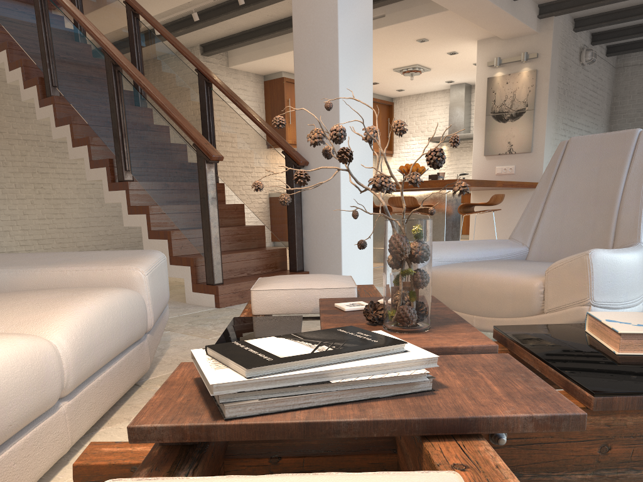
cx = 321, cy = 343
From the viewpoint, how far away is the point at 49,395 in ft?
4.54

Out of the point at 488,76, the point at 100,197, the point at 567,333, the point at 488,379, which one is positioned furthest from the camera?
the point at 100,197

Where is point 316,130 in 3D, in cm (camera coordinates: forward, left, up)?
(139, 1, 54)

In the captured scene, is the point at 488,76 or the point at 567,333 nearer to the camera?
the point at 567,333

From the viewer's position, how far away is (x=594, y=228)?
248 centimetres

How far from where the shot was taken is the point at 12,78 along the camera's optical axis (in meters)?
5.15

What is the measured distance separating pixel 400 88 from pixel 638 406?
1060cm

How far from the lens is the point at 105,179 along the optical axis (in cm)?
452

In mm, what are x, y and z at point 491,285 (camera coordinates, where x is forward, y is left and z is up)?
(2157, -672, 225)

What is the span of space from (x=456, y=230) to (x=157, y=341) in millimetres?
4628

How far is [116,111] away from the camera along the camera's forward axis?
4.24m

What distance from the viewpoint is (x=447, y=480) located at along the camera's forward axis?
0.60m

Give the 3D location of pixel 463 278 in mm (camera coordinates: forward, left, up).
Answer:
(2279, -589, 269)

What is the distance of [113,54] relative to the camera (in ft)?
13.5

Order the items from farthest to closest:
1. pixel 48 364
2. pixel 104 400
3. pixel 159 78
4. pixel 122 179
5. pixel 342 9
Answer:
pixel 159 78 → pixel 122 179 → pixel 342 9 → pixel 104 400 → pixel 48 364

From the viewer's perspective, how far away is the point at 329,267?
4492 millimetres

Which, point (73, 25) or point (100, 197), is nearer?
point (73, 25)

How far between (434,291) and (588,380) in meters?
1.34

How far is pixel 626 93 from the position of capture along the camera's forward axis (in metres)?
9.25

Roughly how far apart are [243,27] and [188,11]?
90cm

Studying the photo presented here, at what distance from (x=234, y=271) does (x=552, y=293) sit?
2.83 metres

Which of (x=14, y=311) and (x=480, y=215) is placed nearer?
(x=14, y=311)

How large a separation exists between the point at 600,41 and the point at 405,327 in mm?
8803
